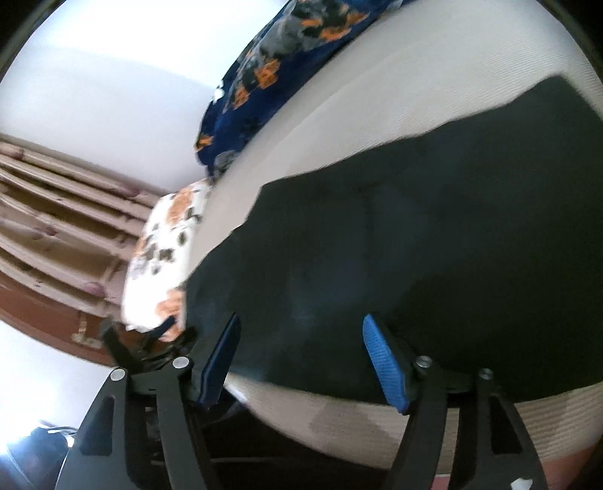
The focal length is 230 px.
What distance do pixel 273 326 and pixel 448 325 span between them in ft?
0.49

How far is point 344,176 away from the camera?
0.19 m

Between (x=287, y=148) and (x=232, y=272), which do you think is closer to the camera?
(x=232, y=272)

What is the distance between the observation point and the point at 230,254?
1.033ft

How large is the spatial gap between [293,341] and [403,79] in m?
0.28

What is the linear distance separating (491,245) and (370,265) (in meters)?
0.08

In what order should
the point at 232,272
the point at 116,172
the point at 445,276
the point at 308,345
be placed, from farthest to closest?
the point at 116,172
the point at 232,272
the point at 308,345
the point at 445,276

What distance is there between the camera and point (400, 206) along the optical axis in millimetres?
134

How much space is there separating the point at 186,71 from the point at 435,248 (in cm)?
79.6

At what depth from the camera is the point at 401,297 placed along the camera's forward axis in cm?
11.8

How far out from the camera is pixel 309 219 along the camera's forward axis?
206mm

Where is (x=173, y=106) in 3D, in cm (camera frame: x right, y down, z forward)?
(-44.3, -52.4, 60.0)

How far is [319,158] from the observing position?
0.830ft

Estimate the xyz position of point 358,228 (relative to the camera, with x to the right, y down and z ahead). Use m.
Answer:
(0.040, -0.019, 0.157)

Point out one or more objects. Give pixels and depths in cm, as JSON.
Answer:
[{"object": "pants", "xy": [415, 233], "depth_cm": 12.1}]

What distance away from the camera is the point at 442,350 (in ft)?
0.29

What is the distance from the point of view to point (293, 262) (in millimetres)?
204

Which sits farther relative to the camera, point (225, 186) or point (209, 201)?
point (209, 201)
